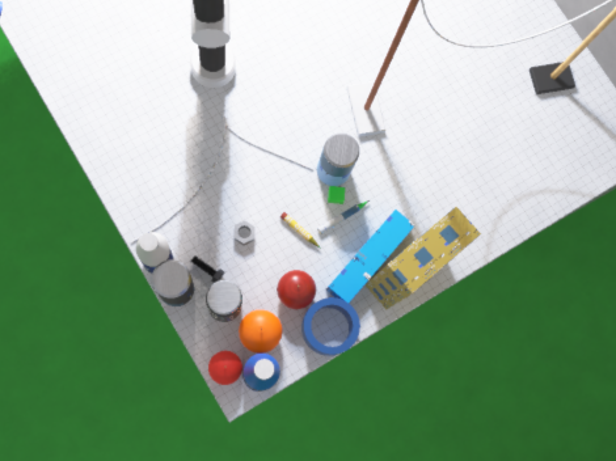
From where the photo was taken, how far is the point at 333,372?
2.24m

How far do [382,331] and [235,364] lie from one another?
1049 millimetres

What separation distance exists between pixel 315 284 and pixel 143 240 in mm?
325

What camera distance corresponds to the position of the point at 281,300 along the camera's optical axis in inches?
52.97

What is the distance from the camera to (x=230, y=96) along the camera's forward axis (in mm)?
1468

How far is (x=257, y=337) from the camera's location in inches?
50.99

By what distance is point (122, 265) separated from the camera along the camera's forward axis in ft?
7.39

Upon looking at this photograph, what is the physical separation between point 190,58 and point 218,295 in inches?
19.02

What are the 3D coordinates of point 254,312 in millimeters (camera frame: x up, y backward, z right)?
(-146, -1320, -95)

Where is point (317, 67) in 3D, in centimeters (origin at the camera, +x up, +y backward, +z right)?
(32.6, -150.1, 1.9)

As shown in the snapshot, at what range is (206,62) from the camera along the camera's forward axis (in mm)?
1403

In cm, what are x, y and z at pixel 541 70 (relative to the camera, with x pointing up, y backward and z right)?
(32.5, -153.1, 47.5)

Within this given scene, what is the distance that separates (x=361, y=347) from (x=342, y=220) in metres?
0.93

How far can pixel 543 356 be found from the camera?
7.595 feet

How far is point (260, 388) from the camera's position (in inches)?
47.32

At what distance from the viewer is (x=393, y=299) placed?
1.31 meters
